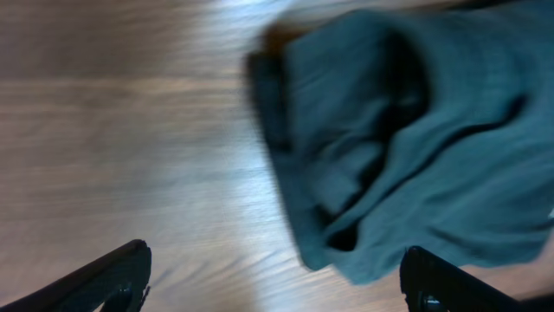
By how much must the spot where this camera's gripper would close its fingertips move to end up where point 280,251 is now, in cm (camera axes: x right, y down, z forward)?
(0.4, 5.3, 16.3)

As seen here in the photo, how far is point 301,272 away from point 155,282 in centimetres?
13.5

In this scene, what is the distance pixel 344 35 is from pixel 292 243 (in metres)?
0.18

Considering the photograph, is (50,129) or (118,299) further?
(50,129)

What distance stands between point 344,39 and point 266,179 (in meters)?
0.11

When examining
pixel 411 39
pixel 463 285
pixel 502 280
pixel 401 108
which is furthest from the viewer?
pixel 502 280

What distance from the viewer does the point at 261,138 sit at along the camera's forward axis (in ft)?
0.65

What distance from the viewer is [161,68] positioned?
0.16 meters

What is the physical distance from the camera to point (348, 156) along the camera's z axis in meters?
0.18

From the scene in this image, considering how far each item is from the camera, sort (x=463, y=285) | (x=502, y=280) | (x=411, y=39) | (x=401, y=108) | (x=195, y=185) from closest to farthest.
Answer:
(x=463, y=285), (x=411, y=39), (x=401, y=108), (x=195, y=185), (x=502, y=280)

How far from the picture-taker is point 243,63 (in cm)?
17.1

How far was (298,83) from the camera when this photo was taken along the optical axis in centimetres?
16.9

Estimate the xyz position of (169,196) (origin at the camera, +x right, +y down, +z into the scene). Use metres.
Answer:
(-0.079, 0.028, 0.203)

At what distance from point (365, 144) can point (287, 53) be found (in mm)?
74

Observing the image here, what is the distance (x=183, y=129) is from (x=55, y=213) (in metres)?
0.11

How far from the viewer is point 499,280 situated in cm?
38.5

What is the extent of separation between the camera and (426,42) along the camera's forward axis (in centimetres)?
15.0

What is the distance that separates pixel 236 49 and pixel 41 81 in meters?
0.11

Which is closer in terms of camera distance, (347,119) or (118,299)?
(118,299)

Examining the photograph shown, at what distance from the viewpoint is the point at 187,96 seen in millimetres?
172

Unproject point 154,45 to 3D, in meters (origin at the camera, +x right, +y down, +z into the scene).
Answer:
(-0.069, -0.062, 0.155)

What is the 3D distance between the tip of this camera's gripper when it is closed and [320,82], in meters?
0.11

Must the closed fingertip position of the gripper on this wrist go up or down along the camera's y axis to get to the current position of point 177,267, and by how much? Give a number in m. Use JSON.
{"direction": "down", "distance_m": 0.060}

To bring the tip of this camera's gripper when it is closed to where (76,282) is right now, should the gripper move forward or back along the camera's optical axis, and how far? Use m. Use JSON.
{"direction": "back", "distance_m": 0.032}

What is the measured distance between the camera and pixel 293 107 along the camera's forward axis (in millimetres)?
174

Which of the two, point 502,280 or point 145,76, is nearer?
point 145,76

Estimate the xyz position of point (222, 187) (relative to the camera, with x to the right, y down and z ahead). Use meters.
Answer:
(-0.041, 0.023, 0.210)
